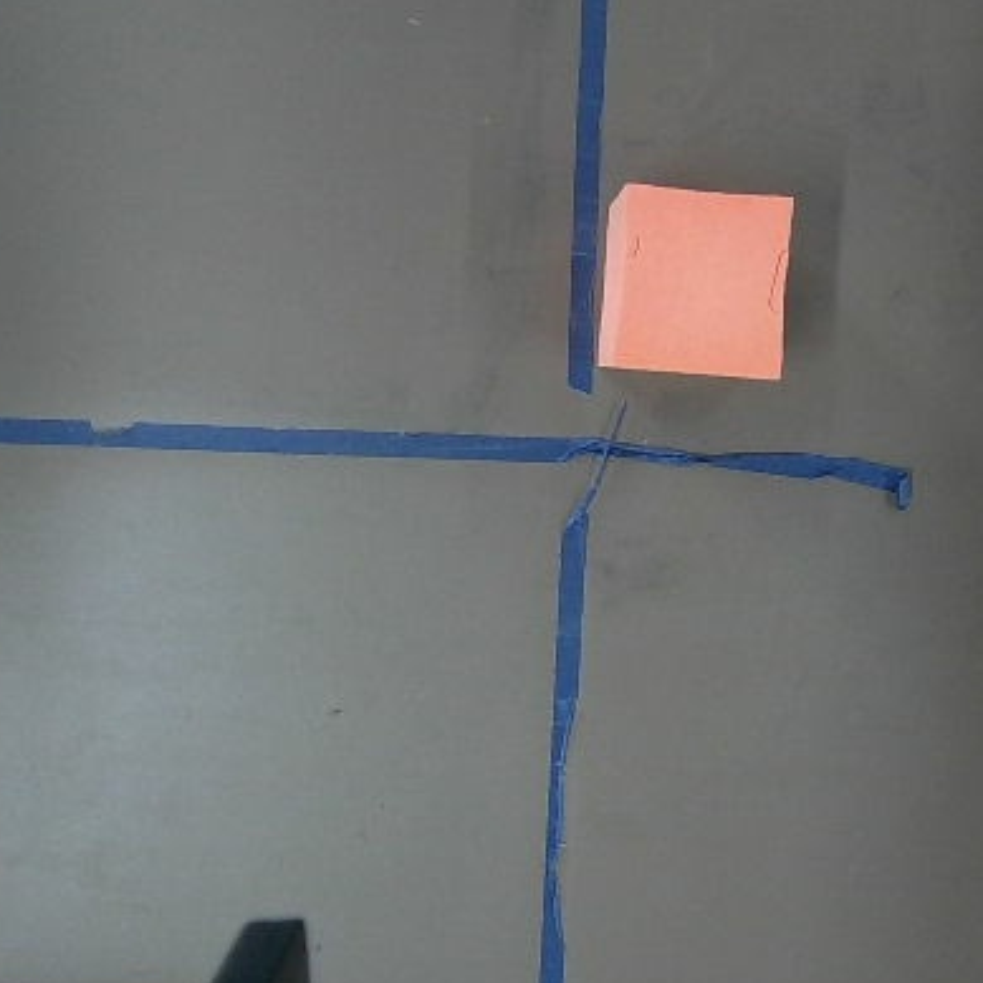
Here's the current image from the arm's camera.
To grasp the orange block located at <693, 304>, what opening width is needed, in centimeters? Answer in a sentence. From the image, the width of the orange block located at <693, 304> is estimated at 6.1 cm.
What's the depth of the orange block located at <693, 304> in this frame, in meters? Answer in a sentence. The distance from the camera to the orange block located at <693, 304> is 0.404 m.
